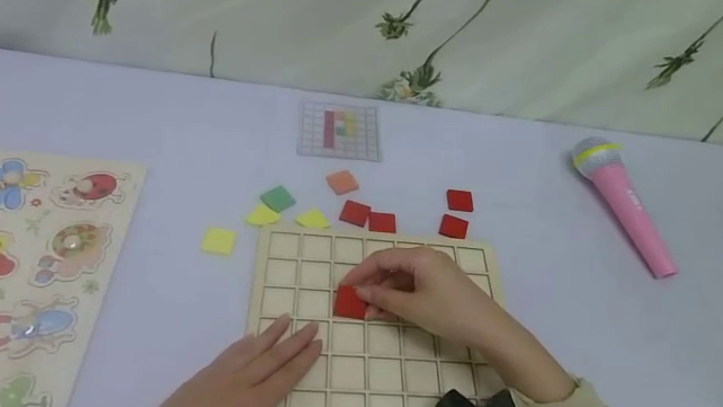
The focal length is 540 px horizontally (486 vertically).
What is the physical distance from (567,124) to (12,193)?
60.7 cm

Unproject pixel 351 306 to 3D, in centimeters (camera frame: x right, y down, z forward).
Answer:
(-0.8, 9.3, 46.5)

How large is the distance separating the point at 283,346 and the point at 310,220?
5.53 inches

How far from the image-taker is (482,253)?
531 mm

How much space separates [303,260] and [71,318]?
0.614 feet

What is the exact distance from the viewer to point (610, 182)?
59.7cm

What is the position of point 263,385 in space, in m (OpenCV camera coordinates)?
(-0.067, 0.136, 0.389)

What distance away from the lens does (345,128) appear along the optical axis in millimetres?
607

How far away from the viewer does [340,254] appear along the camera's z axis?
50.4 centimetres

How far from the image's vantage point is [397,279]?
0.476m

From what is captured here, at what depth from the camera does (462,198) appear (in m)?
0.572

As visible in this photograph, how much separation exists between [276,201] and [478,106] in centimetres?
29.1

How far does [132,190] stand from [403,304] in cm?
27.2

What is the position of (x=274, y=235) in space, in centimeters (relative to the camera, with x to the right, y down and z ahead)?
(-7.9, 3.2, 50.2)

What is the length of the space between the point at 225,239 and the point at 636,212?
1.353ft

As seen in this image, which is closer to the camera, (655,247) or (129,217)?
(129,217)

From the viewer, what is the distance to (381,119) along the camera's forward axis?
0.627 meters

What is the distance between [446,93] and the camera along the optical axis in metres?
0.642

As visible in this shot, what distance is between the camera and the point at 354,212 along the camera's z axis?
1.766ft
